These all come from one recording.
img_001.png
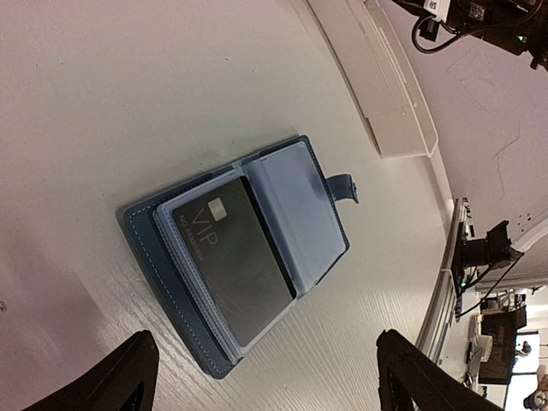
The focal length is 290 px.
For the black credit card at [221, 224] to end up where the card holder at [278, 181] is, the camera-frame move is 32 mm right, 25 mm up and 40 mm forward.
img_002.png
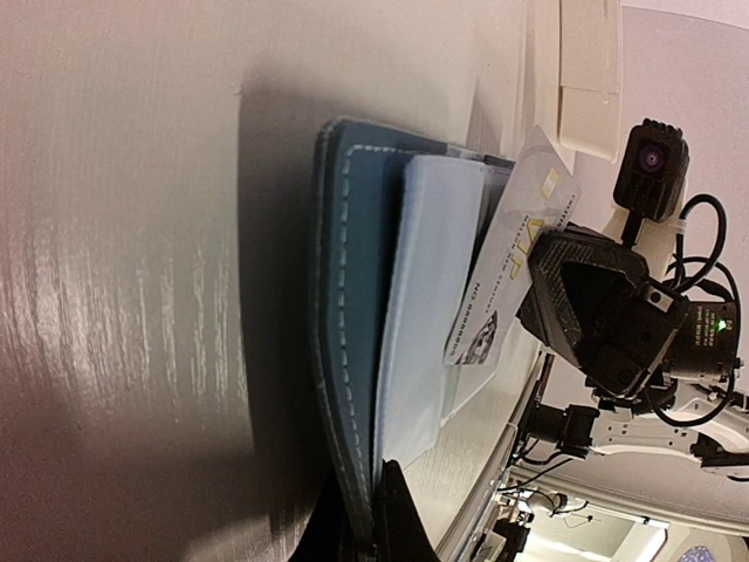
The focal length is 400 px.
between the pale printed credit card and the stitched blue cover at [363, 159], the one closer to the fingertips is the stitched blue cover.
